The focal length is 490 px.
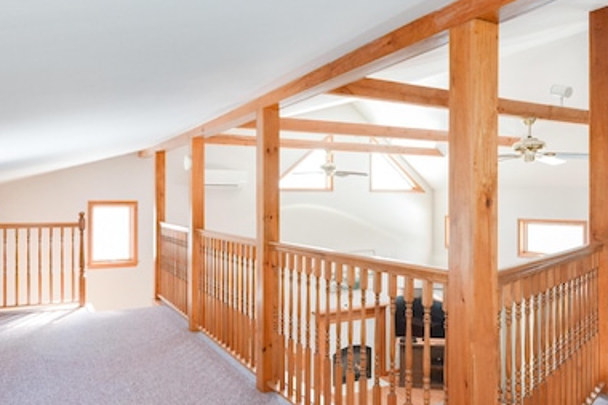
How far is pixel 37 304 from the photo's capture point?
5641 millimetres

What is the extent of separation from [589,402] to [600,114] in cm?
170

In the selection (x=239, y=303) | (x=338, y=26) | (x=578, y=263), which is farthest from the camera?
(x=239, y=303)

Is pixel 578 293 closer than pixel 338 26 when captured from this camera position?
No

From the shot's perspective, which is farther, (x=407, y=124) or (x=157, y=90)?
(x=407, y=124)

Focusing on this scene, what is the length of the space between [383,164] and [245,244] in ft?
23.6

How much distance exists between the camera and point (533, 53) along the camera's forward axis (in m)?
5.45

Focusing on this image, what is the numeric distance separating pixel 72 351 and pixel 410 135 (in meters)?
4.77

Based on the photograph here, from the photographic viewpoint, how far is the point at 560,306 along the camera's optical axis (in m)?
2.35

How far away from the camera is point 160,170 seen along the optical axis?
6.06 m

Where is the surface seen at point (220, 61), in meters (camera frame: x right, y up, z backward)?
(-0.29, 0.50, -1.74)

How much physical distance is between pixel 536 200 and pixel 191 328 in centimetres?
673

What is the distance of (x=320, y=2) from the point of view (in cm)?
127

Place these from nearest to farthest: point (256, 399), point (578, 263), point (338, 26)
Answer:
point (338, 26), point (578, 263), point (256, 399)

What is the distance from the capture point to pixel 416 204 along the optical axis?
10551 mm

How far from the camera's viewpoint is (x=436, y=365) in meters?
6.53

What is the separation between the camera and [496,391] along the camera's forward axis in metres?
1.71

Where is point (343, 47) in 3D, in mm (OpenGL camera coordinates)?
(166, 648, -2033)

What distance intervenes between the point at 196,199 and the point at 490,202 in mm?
3370

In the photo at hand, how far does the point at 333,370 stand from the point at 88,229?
5.64m

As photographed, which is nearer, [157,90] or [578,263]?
[157,90]

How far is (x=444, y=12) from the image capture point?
64.7 inches

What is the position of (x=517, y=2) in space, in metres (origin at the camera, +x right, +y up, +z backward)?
(0.62, 0.58, -1.40)
